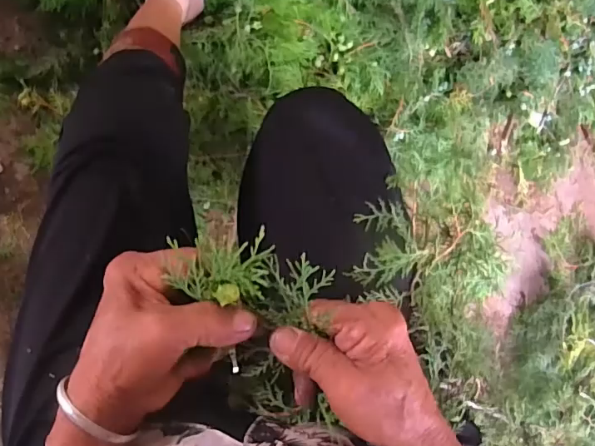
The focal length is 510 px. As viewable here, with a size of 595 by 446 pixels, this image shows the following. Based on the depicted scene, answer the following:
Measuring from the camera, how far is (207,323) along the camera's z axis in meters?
0.27

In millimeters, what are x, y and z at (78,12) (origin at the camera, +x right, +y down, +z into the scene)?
(-306, -323, 666)

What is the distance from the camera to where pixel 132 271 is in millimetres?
280

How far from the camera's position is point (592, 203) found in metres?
0.92

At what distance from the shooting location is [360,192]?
418mm

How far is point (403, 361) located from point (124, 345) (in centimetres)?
15.3

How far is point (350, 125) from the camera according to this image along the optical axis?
17.39 inches

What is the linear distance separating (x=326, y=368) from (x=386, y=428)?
4.8 cm

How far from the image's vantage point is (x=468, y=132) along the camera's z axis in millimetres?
840

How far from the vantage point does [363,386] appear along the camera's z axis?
262mm

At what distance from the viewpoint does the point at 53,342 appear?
0.32 meters

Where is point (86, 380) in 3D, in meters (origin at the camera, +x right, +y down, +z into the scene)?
(-0.117, 0.088, 0.260)

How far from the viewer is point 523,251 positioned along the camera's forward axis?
0.85m

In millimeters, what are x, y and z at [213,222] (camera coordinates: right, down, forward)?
(-119, -1, 725)
